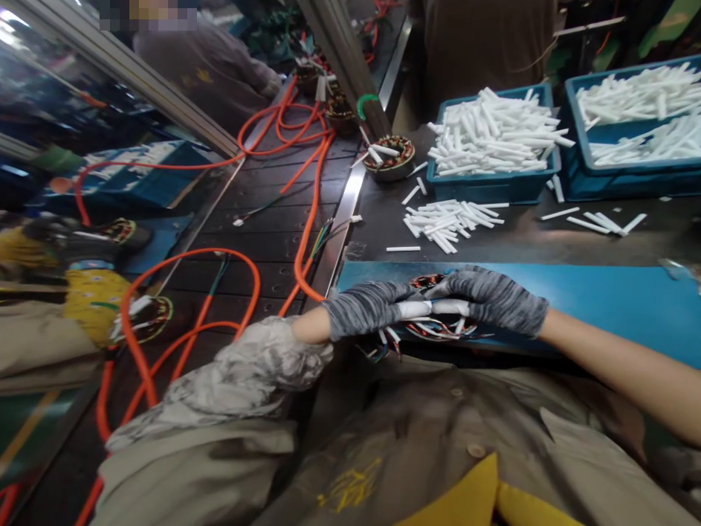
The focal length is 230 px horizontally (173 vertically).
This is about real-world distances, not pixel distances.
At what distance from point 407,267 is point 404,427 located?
10.95 inches

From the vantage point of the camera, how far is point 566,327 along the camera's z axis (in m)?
0.194

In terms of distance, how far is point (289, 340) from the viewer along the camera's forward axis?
0.233 meters

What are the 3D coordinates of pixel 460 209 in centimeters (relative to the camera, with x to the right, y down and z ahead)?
(20.1, -13.1, 39.9)

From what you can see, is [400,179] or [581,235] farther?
[400,179]

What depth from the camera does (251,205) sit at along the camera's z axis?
72.1 centimetres

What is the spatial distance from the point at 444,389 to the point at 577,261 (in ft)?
1.056

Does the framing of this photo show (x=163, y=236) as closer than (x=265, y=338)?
No

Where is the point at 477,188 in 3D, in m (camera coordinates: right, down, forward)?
(0.214, -0.168, 0.363)

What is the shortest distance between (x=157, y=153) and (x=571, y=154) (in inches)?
45.04

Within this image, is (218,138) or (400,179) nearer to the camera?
(400,179)

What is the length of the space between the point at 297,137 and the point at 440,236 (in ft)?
2.135

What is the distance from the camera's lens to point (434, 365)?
441 mm

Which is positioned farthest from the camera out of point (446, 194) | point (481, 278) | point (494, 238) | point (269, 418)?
point (446, 194)

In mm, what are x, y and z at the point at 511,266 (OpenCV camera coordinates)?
(251, 8, 324)

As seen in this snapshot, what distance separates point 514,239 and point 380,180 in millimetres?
348

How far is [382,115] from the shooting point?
530 millimetres

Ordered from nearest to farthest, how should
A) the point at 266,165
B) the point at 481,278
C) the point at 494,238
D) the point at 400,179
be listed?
the point at 481,278 < the point at 494,238 < the point at 400,179 < the point at 266,165

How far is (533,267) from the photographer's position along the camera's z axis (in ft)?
1.020

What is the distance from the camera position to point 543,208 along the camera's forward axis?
13.83 inches

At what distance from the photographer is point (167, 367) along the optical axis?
55.3 cm

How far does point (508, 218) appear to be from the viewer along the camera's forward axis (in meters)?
0.365

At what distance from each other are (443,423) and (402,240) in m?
0.350
